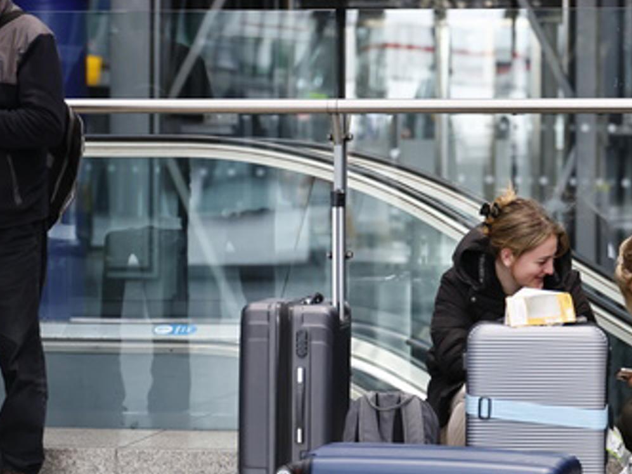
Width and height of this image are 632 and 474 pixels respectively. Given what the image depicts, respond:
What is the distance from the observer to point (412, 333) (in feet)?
43.6

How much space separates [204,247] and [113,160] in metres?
0.51

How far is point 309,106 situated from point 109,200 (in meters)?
1.65

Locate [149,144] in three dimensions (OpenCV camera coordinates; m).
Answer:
(-0.67, -0.37, 13.56)

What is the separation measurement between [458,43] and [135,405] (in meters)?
5.56

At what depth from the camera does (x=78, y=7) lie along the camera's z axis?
25.5m

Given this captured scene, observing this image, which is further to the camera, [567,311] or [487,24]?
[487,24]

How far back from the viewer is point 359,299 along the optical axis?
12910mm

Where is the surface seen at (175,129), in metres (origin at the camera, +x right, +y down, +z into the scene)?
(-0.57, -0.43, 13.64)

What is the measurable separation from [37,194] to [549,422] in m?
2.02

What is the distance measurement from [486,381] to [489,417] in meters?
0.11

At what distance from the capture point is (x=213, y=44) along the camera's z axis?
14600 millimetres

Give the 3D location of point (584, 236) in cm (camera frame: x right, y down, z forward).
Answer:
(124, 0, 1560)

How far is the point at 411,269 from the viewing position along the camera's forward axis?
13.2 m

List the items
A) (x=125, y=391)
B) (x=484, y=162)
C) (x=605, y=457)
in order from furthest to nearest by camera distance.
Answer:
(x=484, y=162) > (x=125, y=391) > (x=605, y=457)

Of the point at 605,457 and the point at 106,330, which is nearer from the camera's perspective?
the point at 605,457

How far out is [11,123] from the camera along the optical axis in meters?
11.1

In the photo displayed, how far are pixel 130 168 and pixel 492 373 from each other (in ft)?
10.6

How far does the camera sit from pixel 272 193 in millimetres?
13478

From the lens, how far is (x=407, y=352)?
43.3 ft

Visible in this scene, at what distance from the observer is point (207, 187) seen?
13705mm

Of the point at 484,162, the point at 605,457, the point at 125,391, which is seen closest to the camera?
the point at 605,457

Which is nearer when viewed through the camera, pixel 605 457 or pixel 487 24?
pixel 605 457
